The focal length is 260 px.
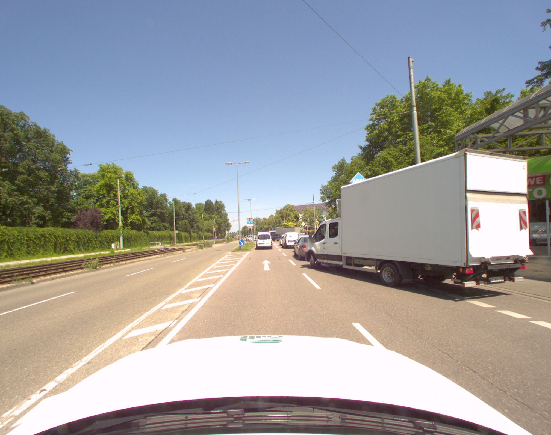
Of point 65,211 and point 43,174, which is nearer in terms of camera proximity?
point 43,174

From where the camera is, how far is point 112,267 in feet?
48.7

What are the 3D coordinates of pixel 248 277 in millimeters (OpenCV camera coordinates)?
(-1007, 2161, 9402)

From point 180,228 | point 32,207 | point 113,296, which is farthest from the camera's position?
point 180,228

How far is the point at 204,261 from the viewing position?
1572 centimetres

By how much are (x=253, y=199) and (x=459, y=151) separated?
46660 mm

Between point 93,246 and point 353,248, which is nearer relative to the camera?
point 353,248

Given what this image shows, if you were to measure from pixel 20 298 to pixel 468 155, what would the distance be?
1170 cm

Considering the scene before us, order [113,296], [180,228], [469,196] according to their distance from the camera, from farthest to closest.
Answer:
1. [180,228]
2. [113,296]
3. [469,196]

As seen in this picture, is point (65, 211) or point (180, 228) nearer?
point (65, 211)

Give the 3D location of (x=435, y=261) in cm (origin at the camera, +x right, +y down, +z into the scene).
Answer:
(386, 108, 667)

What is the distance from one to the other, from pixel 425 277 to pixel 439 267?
1.76 meters

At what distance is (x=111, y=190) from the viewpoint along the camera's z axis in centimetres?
4540

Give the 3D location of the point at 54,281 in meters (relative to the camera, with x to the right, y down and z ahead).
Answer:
(-8.69, 2.48, 9.69)

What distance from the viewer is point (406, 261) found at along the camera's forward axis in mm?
7787

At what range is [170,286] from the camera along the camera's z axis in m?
7.77

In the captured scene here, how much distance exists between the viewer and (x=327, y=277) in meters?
9.39

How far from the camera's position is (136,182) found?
1945 inches

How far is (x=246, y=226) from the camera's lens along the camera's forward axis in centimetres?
4914

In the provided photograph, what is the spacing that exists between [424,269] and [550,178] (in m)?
8.11

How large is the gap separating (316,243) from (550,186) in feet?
30.8

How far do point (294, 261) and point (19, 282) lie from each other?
12.2m

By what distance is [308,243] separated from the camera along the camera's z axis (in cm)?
1243
